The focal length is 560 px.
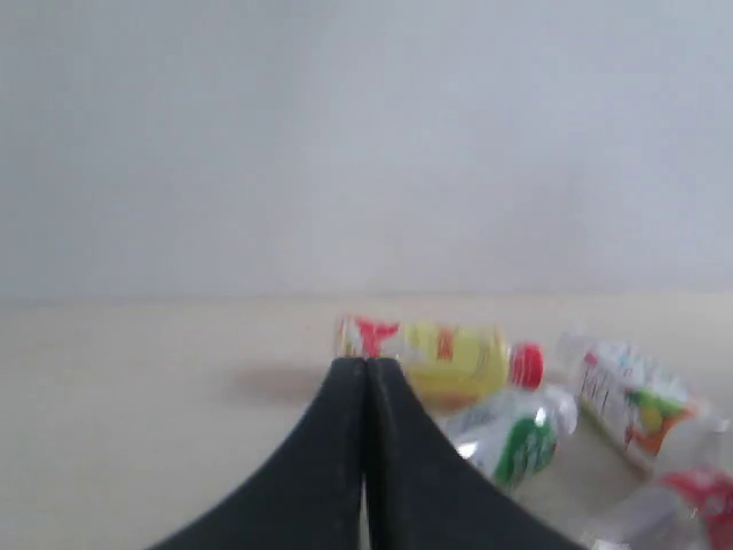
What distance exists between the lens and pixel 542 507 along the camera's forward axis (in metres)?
0.427

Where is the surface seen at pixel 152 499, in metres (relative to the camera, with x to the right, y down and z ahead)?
(-0.150, 0.177, 0.404)

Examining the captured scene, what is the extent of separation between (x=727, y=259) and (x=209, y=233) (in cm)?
73.8

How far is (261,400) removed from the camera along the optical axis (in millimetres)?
518

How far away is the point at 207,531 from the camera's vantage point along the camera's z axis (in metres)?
0.060

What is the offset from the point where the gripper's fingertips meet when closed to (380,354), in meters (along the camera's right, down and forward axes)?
(0.013, 0.064, 0.395)

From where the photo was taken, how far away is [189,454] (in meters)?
0.447

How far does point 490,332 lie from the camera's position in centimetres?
53.8

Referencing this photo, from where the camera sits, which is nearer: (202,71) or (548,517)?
(548,517)

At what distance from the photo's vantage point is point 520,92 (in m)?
0.688

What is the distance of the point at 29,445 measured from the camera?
44.3 cm

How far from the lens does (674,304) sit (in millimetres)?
805

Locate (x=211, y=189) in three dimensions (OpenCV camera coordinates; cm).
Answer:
(-17.9, -7.0, 66.2)

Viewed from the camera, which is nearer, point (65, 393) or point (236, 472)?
point (236, 472)

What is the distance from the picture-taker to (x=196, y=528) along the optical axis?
0.061m

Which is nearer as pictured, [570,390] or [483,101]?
[570,390]

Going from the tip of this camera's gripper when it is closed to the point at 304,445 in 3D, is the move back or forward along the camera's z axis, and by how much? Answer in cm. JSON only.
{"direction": "back", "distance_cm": 3.8}

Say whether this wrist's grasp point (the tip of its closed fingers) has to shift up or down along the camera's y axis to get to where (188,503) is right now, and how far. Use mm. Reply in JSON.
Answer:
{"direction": "down", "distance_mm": 148}

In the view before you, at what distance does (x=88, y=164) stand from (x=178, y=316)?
0.641 ft

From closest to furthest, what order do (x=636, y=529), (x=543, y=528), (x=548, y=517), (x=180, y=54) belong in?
1. (x=543, y=528)
2. (x=636, y=529)
3. (x=548, y=517)
4. (x=180, y=54)

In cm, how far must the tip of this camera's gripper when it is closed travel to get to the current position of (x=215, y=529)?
6.2

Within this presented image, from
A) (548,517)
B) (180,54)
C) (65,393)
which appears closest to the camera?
(548,517)

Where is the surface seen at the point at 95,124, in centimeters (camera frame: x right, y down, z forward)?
(-29.2, -13.6, 61.8)

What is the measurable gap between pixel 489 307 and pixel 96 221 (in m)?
0.492

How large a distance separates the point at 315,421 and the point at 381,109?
60.9 cm

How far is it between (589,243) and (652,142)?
0.499ft

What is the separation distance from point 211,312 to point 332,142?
247 mm
